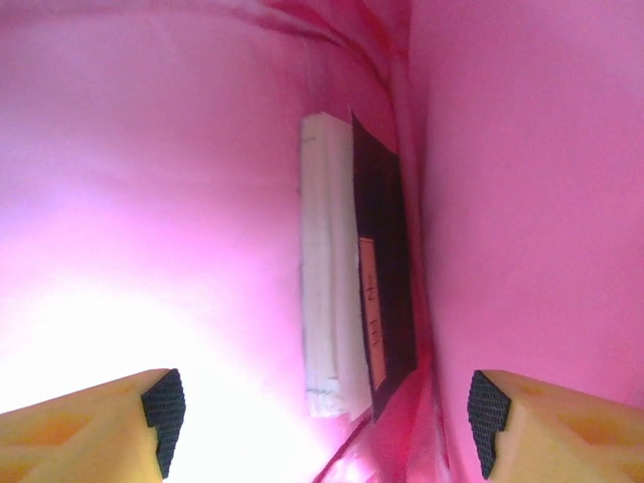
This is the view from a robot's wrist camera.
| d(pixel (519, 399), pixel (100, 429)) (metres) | 0.074 |
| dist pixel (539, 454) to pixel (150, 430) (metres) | 0.071 |
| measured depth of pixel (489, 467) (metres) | 0.085 |
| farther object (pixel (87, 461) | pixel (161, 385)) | pixel (161, 385) |
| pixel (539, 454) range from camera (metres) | 0.066 |
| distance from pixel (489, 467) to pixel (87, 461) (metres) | 0.077 |
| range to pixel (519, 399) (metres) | 0.074 |
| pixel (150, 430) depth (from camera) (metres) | 0.078 |
